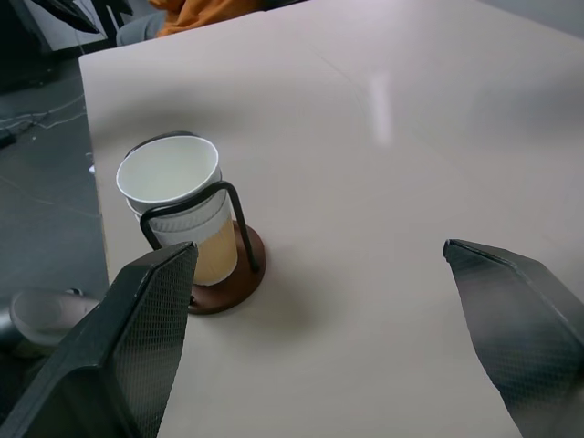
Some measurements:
From this vantage point, how far off is the cups at (x=172, y=171) in cm?
=> 25.5 cm
From this vantage point, how far off is the spot at (x=537, y=298) in cm?
=> 6.7 cm
From this vantage point, how far off is the spot at (x=420, y=102) in cm?
=> 49.0 cm
From this vantage point, how far off is the spot at (x=525, y=308) in cm?
=> 7.0 cm
From this vantage point, how far off is the spot at (x=200, y=238) in cm?
=> 26.7 cm
From this vantage point, how far off is the spot at (x=174, y=224) in cm?
=> 24.9 cm
